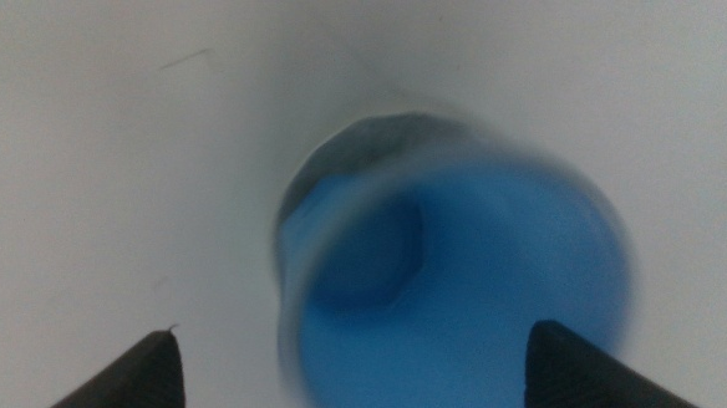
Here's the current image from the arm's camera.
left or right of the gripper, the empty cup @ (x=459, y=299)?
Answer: Right
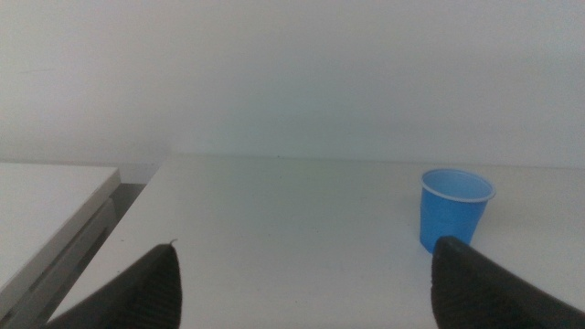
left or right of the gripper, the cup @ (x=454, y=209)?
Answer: Right
